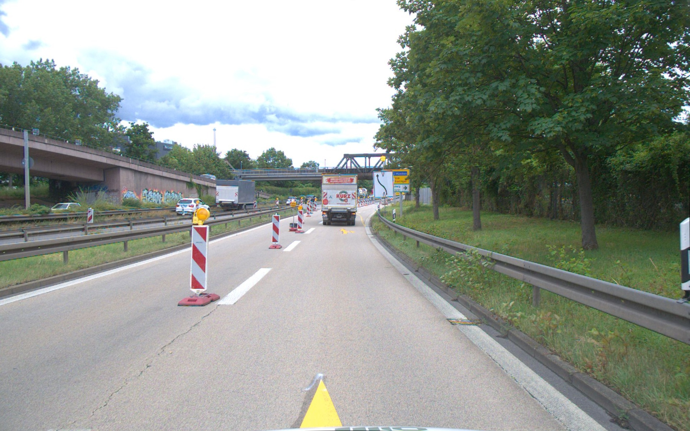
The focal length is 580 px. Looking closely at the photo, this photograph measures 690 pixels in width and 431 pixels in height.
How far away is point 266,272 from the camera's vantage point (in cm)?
1461

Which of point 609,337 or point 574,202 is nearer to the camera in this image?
point 609,337

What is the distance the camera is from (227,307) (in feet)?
30.5

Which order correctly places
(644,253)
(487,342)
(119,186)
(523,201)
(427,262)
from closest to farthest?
1. (487,342)
2. (644,253)
3. (427,262)
4. (523,201)
5. (119,186)

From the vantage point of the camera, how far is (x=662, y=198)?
63.3 feet

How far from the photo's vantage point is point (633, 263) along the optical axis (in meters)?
11.6

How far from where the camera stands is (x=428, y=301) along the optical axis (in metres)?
10.1

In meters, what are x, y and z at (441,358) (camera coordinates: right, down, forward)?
(0.97, 1.50, 6.24)

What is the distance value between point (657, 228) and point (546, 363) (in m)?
15.8

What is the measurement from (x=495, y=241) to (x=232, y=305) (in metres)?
12.5

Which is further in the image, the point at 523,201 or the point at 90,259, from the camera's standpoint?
the point at 523,201

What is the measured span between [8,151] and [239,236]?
117 feet

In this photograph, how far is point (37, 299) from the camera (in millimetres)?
9945

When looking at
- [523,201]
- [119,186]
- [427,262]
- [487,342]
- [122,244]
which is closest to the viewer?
[487,342]

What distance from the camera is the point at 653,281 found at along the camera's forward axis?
10002mm

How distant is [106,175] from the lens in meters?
70.7

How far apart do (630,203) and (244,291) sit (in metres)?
16.3

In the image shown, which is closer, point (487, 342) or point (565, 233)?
point (487, 342)

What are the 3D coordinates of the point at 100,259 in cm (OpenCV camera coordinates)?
(-667, 120, 1546)

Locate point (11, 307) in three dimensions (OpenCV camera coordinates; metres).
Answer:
(-5.38, 1.44, 9.20)

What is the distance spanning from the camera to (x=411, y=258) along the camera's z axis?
1757 centimetres

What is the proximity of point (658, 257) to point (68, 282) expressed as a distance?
1244cm

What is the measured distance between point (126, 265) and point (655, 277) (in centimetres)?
1265
